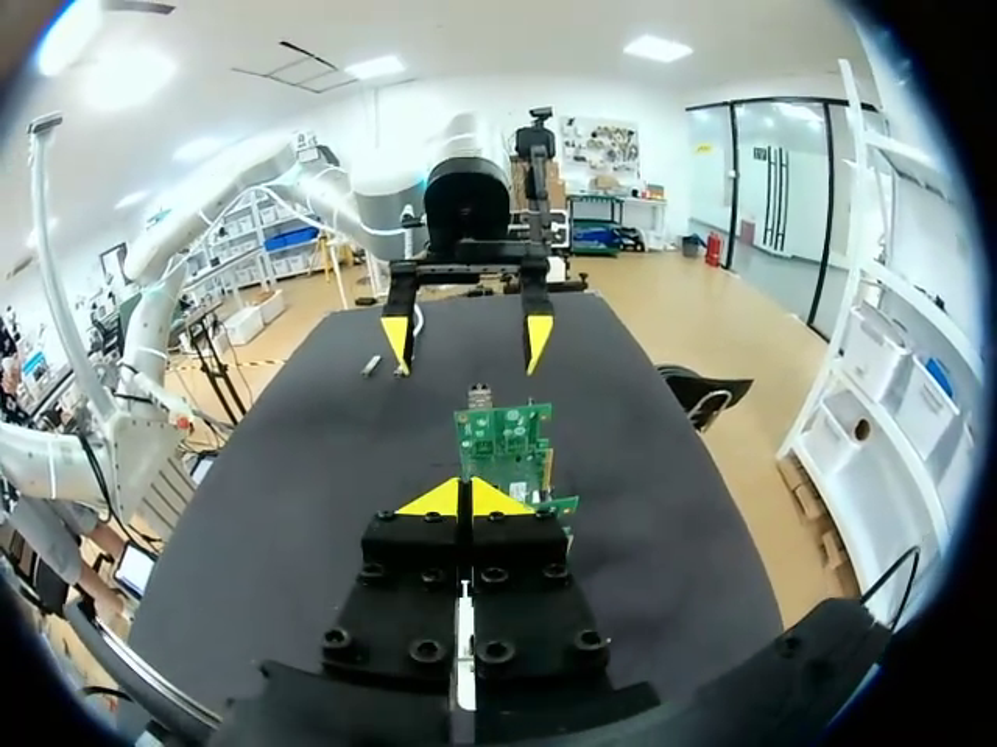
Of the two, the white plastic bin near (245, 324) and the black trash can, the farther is the black trash can.
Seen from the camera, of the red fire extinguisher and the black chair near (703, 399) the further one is the red fire extinguisher.
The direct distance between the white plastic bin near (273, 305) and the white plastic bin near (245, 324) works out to forty-six centimetres.
